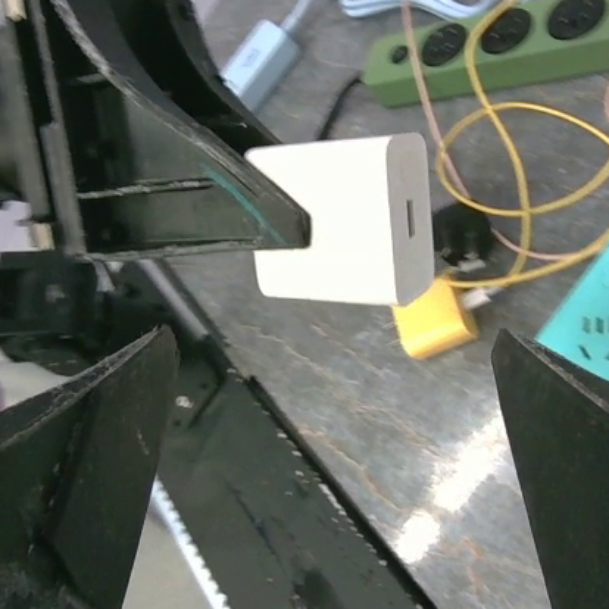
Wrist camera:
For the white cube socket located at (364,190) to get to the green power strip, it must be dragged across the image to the right.
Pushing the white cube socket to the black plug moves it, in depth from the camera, farther
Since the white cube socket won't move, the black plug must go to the left in the image to meet it.
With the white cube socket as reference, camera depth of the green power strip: farther.
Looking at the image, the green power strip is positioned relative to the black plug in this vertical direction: up.
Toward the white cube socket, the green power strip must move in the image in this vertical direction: down.
